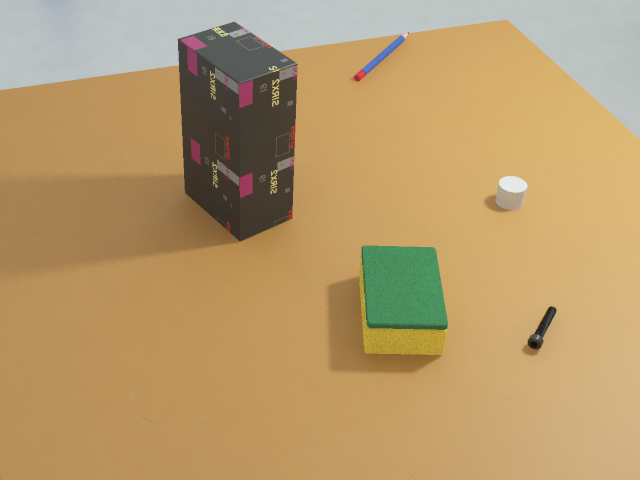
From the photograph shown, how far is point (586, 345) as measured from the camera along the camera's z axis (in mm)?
866

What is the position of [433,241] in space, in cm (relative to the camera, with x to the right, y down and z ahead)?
(10.8, 0.1, 96.8)

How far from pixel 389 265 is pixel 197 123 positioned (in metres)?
0.221

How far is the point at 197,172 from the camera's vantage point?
971 mm

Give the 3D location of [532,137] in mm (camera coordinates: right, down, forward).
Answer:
(233, -113, 1120)

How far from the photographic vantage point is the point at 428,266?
0.883 m

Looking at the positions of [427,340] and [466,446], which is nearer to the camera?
[466,446]

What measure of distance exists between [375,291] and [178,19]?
6.698 feet

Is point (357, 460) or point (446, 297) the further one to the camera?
point (446, 297)

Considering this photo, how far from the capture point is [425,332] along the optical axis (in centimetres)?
83.0

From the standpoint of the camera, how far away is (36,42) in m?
2.611

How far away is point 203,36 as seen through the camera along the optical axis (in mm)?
910

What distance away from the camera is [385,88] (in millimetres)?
1190

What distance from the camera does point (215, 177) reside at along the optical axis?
0.945m

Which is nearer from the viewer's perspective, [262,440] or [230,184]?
[262,440]

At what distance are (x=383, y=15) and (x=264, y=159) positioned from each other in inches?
78.48

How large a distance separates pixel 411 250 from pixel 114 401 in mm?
287
